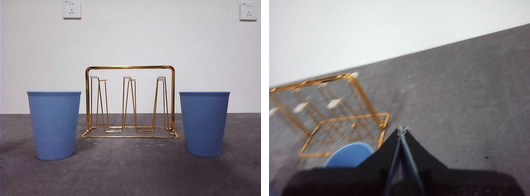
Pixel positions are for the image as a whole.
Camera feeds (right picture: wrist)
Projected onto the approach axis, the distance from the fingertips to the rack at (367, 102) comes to 0.257 m.
